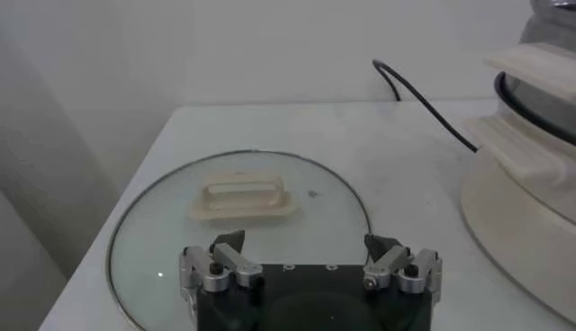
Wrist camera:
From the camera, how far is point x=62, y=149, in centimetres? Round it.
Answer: ~60 centimetres
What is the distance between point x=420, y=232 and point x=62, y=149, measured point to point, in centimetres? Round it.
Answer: ~68 centimetres
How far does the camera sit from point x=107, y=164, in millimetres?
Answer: ~632 millimetres
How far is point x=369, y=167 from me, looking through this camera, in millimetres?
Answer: ~410 millimetres
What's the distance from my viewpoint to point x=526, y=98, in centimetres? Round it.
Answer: ~24 centimetres
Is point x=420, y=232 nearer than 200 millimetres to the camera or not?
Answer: nope
